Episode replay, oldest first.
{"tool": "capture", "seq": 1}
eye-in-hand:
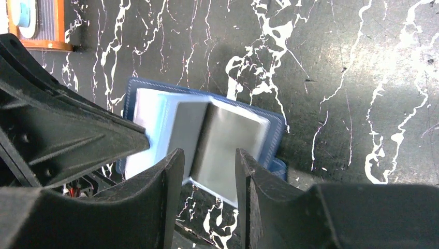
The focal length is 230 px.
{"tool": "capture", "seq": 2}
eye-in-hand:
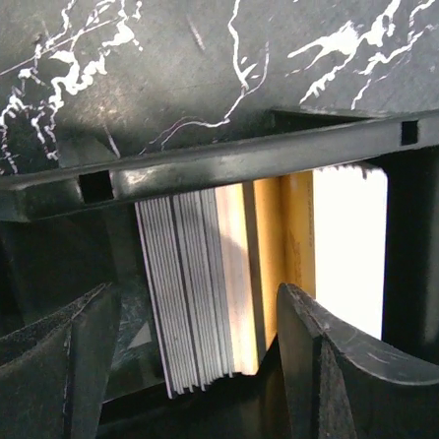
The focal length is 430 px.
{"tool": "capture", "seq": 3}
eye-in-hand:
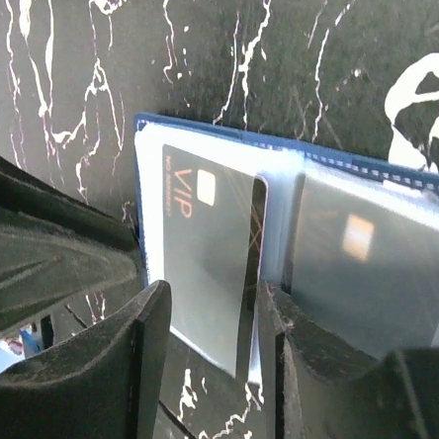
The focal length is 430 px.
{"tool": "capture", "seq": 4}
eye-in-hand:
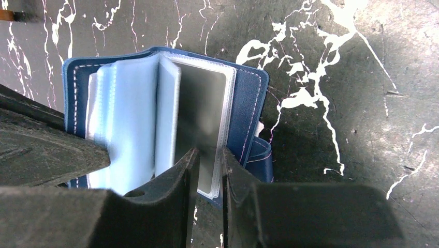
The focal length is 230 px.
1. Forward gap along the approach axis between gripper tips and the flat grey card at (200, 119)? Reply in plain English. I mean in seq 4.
Looking down the gripper's axis, the fingertips are behind the flat grey card at (200, 119) by 1.3 cm.
